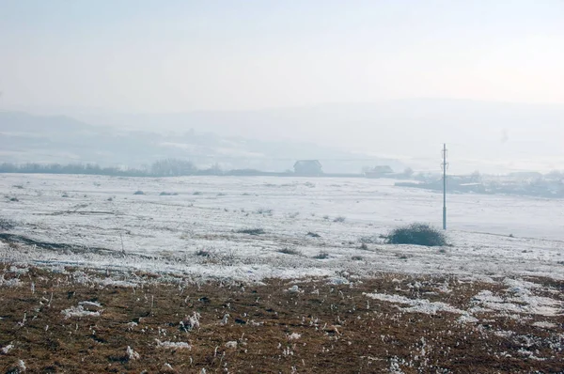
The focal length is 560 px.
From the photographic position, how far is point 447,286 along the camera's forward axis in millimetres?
21125

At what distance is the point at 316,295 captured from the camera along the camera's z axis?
17688mm

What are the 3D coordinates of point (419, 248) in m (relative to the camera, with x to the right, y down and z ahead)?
(9.24, 4.13, 37.78)

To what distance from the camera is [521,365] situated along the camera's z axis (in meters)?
11.4

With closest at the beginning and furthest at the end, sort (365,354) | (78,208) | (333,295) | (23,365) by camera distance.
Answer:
(23,365)
(365,354)
(333,295)
(78,208)

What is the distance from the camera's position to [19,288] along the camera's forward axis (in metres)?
15.2

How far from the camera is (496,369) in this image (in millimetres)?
11086

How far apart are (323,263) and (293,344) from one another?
1535 cm

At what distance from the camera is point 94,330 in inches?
460

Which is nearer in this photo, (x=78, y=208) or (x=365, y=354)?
(x=365, y=354)

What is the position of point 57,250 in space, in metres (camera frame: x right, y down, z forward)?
(-10.15, 2.87, 25.50)

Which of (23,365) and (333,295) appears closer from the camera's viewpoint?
(23,365)

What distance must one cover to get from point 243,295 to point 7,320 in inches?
273

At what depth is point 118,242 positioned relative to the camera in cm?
2914

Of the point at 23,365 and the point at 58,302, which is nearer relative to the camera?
the point at 23,365

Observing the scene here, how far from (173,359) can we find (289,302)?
6.45 meters

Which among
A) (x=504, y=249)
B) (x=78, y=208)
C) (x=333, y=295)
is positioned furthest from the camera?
(x=78, y=208)

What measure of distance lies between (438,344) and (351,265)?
14.1m

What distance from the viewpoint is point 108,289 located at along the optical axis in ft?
52.6

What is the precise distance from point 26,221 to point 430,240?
90.2 ft

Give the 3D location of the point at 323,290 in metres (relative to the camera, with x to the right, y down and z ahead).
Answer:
(1.39, 3.46, 18.73)

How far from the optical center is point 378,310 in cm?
1602

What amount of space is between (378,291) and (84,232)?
63.0 feet
